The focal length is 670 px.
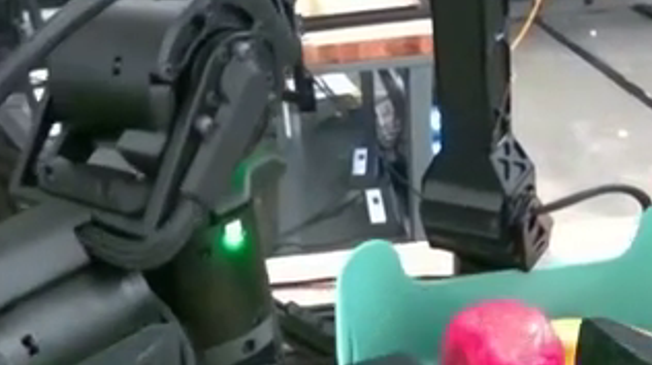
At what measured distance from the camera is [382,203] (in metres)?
2.149

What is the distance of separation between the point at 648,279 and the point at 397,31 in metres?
1.046

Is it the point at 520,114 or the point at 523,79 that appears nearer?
the point at 520,114

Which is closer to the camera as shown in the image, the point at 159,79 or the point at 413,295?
the point at 159,79

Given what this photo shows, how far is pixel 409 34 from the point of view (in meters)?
1.456

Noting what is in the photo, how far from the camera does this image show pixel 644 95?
3083 millimetres

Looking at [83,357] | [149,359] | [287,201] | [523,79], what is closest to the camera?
[149,359]

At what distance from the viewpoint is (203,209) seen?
0.675ft

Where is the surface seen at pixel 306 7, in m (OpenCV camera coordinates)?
(-0.048, -0.424, 1.684)

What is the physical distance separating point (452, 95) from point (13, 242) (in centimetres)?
31.3

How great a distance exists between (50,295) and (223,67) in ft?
0.281

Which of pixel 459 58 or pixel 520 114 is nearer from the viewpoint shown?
pixel 459 58

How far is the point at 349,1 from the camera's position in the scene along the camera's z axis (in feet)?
5.525

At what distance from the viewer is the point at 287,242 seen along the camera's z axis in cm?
200.4

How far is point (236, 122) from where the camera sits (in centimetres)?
21.1

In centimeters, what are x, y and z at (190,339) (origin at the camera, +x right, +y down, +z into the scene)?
(-4.9, 5.7, 24.1)

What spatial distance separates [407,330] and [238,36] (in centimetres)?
33.6

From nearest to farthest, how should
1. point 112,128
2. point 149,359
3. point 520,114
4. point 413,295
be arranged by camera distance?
point 149,359 → point 112,128 → point 413,295 → point 520,114

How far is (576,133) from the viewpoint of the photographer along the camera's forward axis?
284.0cm

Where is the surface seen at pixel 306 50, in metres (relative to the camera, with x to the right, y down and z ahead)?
(-0.041, -0.275, 1.447)

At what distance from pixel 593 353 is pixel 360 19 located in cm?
151.6

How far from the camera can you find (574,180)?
247.2 centimetres

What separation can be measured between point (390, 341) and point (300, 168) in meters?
1.954
